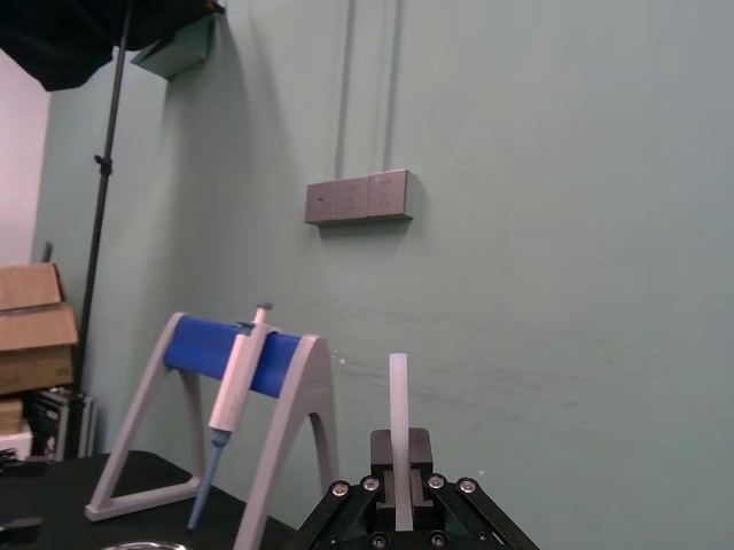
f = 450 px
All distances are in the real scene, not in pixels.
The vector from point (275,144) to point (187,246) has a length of 46 centimeters.
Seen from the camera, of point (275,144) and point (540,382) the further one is point (275,144).
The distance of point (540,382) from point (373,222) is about 45 centimeters.
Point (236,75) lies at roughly 131 centimeters from the camera.
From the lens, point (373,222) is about 93 centimeters away.
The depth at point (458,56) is 85 centimeters.
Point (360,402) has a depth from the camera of 90 centimeters.
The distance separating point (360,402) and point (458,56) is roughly 70 centimeters.
